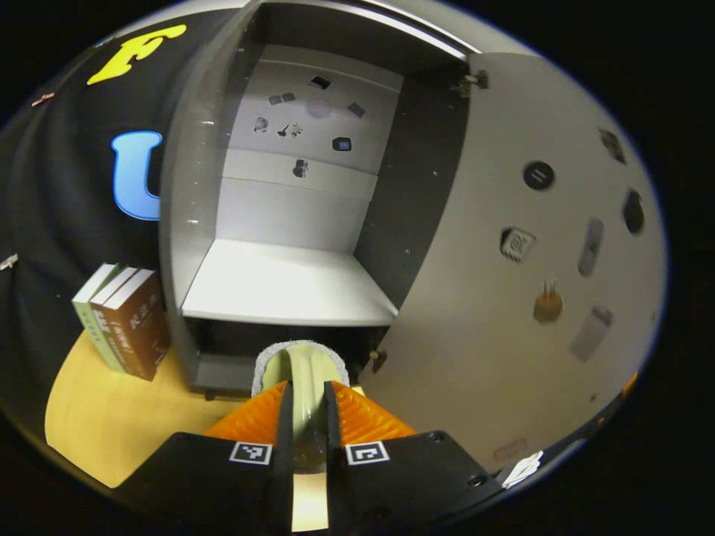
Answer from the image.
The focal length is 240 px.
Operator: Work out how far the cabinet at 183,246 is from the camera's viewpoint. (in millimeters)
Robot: Approx. 244mm.
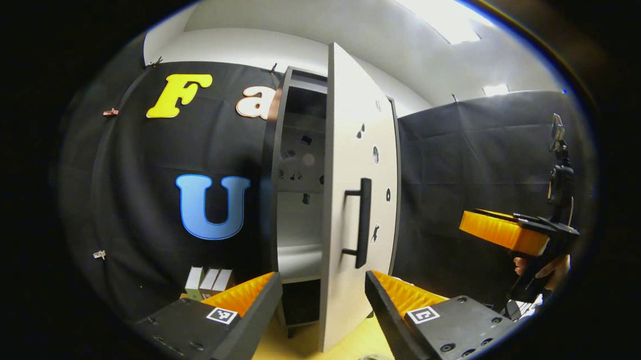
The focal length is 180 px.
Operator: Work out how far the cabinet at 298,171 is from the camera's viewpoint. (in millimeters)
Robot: Approx. 722mm.
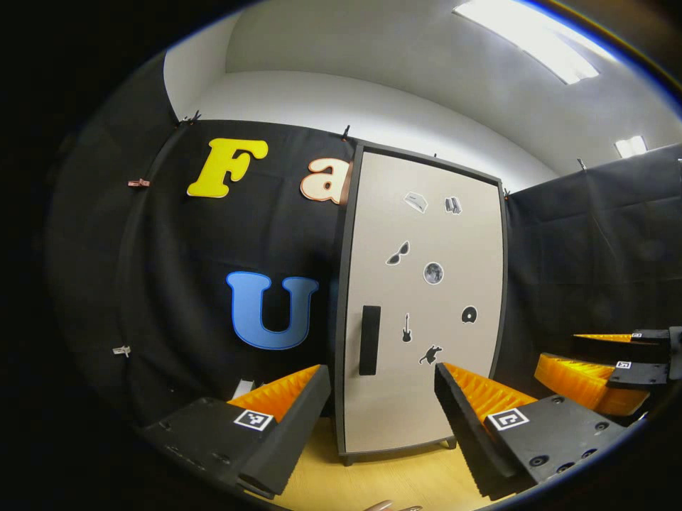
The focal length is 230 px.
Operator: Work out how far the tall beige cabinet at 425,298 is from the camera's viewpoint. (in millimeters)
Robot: Approx. 400mm.
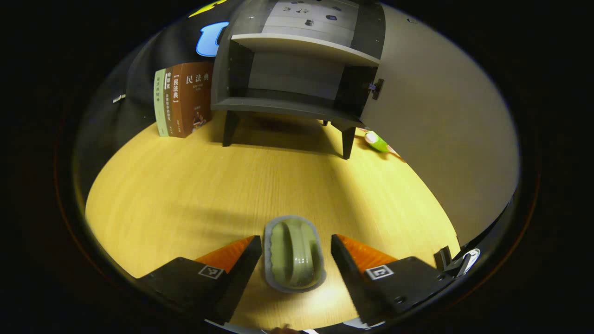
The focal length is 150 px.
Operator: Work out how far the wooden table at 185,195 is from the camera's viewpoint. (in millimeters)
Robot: Approx. 219mm.
